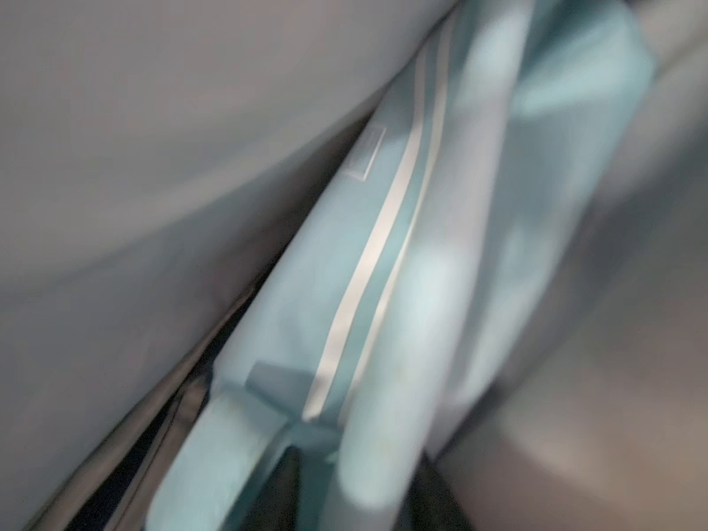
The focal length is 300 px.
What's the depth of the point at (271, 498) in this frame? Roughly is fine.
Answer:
6 centimetres
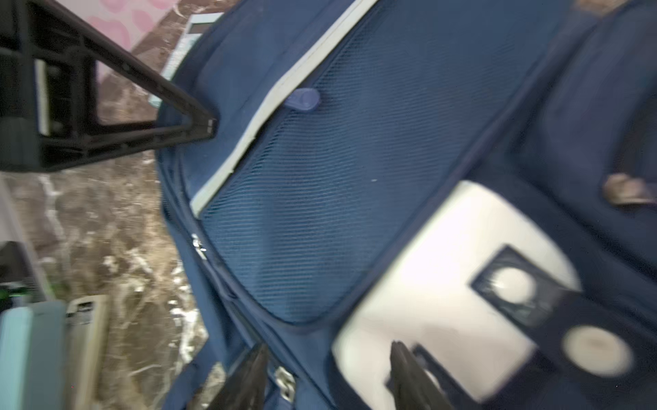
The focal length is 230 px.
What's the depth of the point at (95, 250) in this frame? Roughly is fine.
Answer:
30 centimetres
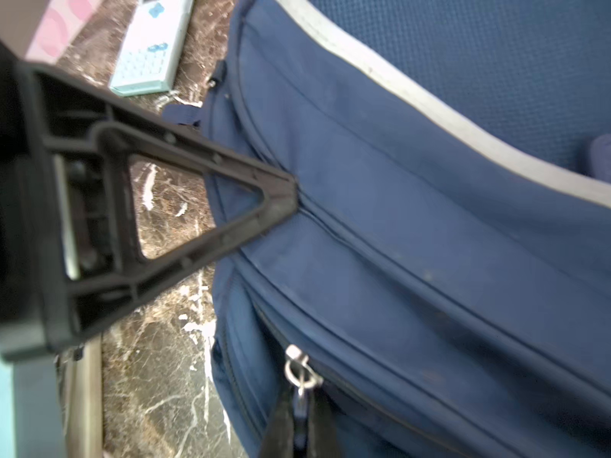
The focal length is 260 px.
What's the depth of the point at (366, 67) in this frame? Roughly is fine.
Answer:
10 centimetres
